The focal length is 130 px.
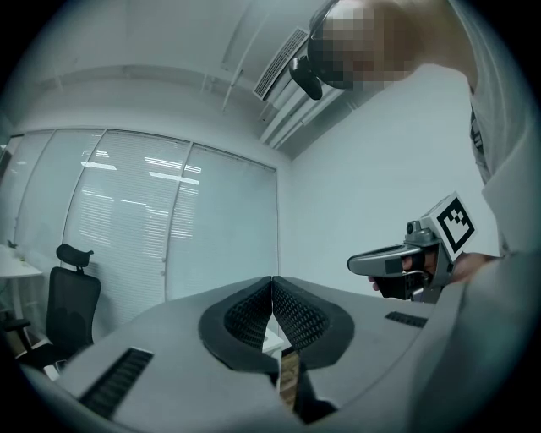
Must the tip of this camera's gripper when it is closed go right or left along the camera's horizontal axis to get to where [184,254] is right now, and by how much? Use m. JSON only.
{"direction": "left", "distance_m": 0.768}

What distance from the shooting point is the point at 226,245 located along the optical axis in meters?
1.203

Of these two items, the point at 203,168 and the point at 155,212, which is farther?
the point at 203,168

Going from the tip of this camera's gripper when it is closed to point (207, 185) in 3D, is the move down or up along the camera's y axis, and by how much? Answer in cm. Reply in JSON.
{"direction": "up", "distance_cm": 38.5}

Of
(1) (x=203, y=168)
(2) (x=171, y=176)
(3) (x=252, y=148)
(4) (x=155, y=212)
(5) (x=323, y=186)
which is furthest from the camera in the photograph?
(3) (x=252, y=148)

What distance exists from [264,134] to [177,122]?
46.91 inches

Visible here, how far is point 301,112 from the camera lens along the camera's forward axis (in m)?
1.345

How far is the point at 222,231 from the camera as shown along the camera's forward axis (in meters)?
1.216

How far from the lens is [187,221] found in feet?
3.489

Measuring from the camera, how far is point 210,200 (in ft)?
4.023

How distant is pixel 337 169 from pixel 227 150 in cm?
129.9

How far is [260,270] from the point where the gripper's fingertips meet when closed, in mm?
1320

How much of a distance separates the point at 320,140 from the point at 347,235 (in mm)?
1299

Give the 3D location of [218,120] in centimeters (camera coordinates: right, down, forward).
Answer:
(-71.9, -134.2, 145.0)

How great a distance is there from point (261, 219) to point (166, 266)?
106.4 cm

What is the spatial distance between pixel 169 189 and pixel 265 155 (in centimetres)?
131.7

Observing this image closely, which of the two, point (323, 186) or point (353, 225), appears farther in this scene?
point (323, 186)

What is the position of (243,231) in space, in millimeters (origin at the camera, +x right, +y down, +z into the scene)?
(-290, 151, 1326)

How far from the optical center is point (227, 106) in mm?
1591

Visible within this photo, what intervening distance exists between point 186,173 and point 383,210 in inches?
72.82

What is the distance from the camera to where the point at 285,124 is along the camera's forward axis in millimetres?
1556

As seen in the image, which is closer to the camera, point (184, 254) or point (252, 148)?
point (184, 254)

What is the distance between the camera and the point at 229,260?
3.873 feet

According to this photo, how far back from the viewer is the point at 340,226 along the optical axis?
114.4 centimetres

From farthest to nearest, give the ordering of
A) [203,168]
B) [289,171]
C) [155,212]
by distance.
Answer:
[289,171] → [203,168] → [155,212]

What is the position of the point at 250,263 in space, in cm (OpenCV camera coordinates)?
(-20.7, 48.5, 128.0)

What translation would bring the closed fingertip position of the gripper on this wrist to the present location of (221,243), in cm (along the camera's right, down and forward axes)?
(-48.0, 20.1, 107.4)
